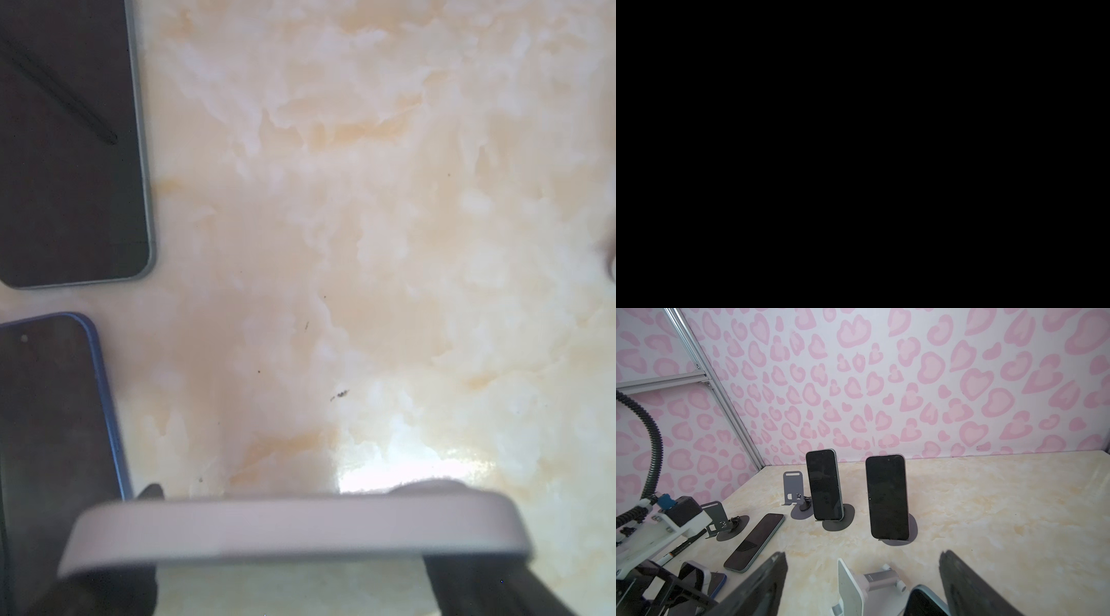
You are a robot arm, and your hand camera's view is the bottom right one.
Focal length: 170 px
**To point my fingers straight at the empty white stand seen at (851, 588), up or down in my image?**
down

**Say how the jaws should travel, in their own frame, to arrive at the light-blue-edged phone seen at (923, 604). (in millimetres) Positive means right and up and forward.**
[+53, -76, +16]

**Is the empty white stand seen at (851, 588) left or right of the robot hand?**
left

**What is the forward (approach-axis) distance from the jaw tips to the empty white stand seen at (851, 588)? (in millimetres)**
62

